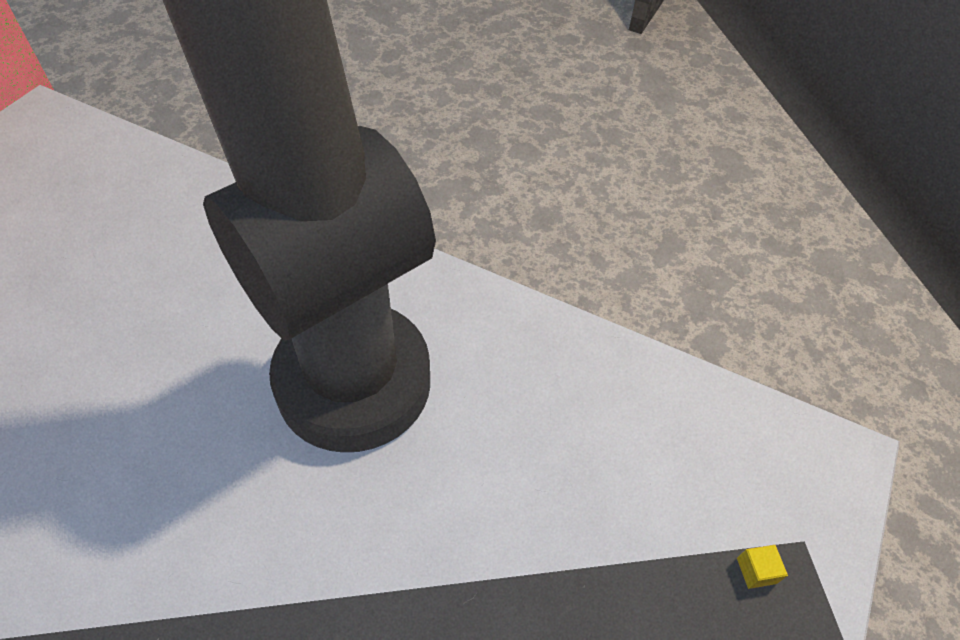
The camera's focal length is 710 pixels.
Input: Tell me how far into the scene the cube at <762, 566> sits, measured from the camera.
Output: 47.2 cm
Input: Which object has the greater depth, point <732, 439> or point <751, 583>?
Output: Point <732, 439>
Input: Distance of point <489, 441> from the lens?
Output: 54.3 cm
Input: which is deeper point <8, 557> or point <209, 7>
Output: Point <8, 557>
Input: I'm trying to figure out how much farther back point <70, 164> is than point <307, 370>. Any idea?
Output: 20.6 cm
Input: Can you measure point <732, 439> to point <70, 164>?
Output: 67.3 cm
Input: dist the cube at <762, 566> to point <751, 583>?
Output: 1.5 cm
